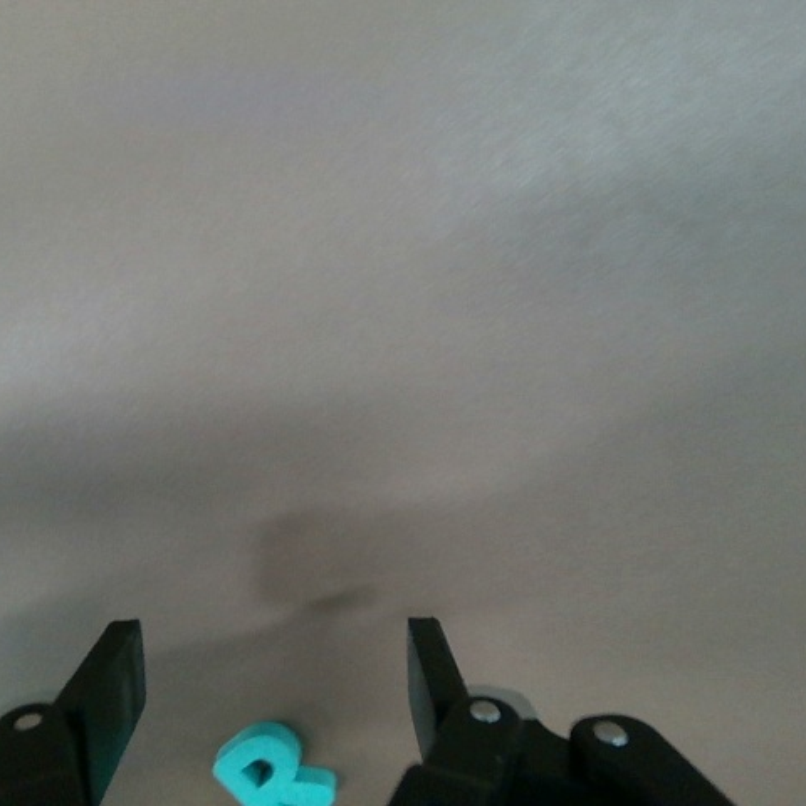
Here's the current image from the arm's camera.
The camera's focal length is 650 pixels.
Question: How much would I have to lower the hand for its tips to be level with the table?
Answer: around 38 mm

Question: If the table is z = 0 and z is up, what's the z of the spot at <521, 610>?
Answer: around 0 mm

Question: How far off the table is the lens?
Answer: around 189 mm

